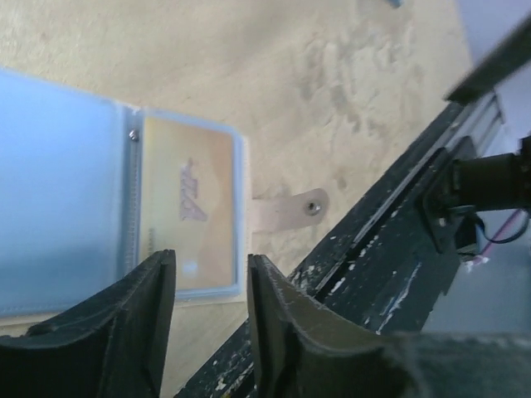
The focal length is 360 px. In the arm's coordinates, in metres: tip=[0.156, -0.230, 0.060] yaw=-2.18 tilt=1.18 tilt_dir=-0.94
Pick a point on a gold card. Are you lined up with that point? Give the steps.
Gold card: pixel (188, 215)
Spot straight below the gripper: (157, 264)
Error right in the picture ≈ 0.012 m
Error up in the picture ≈ 0.025 m
Picture right, in the arm's axes = (cos(yaw), sin(yaw)) = (cos(-2.18), sin(-2.18)) = (-0.572, -0.820)
Picture up, in the arm's axes = (-sin(yaw), cos(yaw)) = (0.820, -0.572)
Move = error right × picture right + error up × picture up = 0.012 × (-0.572, -0.820) + 0.025 × (0.820, -0.572) = (0.014, -0.024) m
Goal = tip + move = (0.156, -0.230) + (0.014, -0.024) = (0.170, -0.254) m
Length of the move = √(0.014² + (-0.024)²) = 0.028 m
Lined up (within 0.02 m)? 0.028 ≥ 0.02, so no
